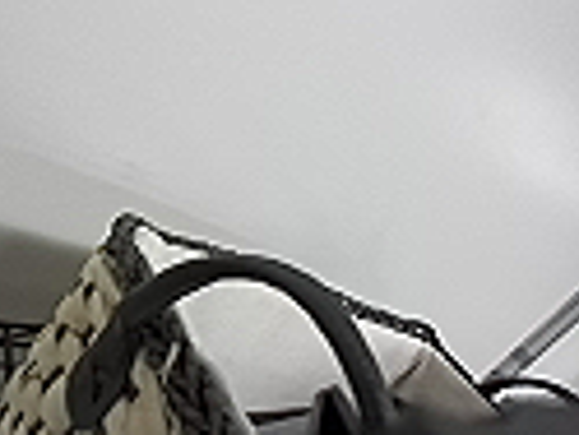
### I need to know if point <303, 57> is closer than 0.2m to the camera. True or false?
False.

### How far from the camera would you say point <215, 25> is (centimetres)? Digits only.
31.7

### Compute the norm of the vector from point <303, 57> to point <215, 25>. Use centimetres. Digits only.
8.9

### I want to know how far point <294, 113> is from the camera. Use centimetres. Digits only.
40.4

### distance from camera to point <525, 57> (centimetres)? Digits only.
53.8

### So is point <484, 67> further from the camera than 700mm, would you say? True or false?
False.

